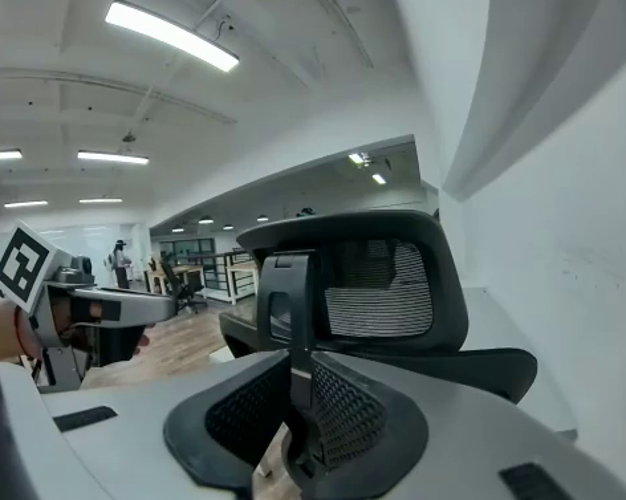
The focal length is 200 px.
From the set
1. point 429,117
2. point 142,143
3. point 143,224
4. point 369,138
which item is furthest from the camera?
point 143,224

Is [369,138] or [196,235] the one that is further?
[196,235]

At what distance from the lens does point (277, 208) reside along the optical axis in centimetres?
475.7

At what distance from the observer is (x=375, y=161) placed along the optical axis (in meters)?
4.429

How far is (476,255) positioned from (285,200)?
4.183 m

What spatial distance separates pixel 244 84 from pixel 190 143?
2242mm

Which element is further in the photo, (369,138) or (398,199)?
(398,199)

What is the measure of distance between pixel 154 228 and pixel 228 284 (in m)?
3.154

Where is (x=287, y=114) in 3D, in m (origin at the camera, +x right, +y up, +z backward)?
(-0.363, 2.017, -2.638)

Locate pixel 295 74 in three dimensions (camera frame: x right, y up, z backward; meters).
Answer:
(-0.199, 2.254, -2.091)

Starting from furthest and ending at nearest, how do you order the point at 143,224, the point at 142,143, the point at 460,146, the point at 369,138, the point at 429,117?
the point at 143,224 → the point at 142,143 → the point at 369,138 → the point at 429,117 → the point at 460,146

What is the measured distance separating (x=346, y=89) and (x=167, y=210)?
5.156m

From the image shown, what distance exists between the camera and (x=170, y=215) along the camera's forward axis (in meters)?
4.570

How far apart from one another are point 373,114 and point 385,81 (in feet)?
1.548

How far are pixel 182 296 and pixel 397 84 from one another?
4505mm

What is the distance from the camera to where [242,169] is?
3171 mm

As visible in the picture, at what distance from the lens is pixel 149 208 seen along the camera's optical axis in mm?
4405

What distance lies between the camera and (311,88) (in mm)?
2375

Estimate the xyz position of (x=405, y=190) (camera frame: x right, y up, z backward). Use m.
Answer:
(2.170, 1.396, -4.414)

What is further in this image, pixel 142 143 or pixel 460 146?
pixel 142 143

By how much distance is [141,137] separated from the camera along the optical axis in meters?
2.930

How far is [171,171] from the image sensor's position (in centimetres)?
433.9

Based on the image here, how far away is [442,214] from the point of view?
1.749m
